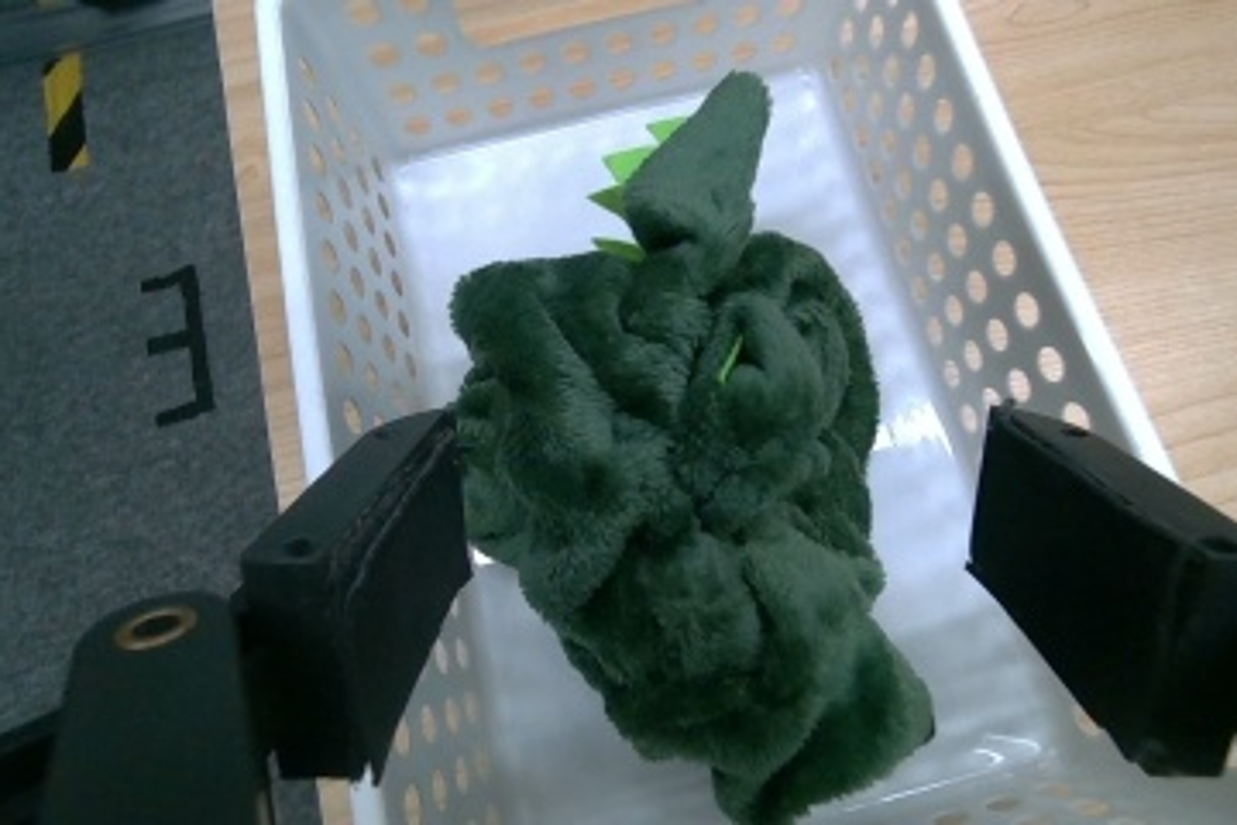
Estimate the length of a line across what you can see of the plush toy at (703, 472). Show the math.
True size ≈ 11.5 cm
Edges: (496, 559), (877, 401)
Apparent size = √((877 − 496)² + (559 − 401)²) = 412 px
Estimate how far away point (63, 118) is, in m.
1.018
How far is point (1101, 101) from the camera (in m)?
0.260
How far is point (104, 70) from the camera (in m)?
1.036
